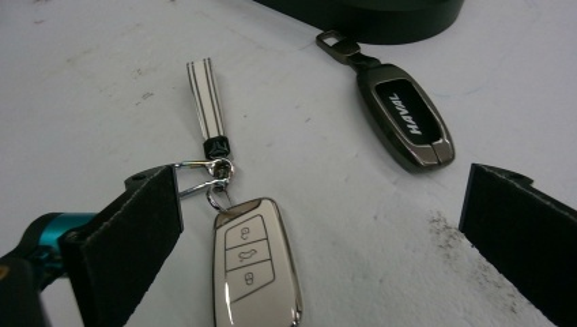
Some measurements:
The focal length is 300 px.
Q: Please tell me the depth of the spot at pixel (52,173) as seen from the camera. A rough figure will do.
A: It's 8 inches away.
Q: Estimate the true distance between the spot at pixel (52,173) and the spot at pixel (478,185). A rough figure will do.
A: The distance is about 9 inches.
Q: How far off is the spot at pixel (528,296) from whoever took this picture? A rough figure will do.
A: 3 inches.
